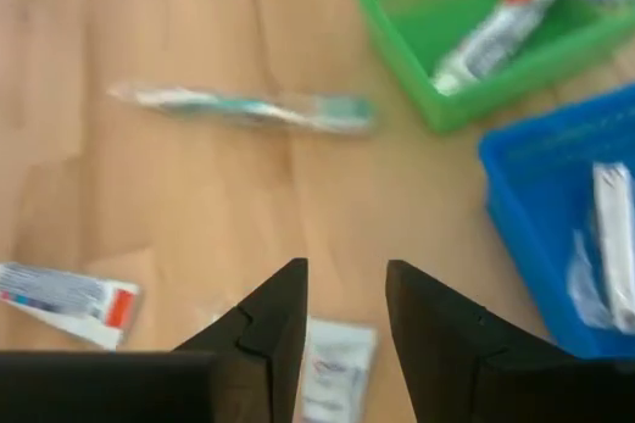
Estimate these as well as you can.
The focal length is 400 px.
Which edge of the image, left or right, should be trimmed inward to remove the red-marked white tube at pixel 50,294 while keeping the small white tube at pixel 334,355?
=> left
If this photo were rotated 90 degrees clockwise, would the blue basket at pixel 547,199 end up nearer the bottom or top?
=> bottom
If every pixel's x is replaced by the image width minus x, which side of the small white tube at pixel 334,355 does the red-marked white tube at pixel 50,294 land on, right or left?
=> right
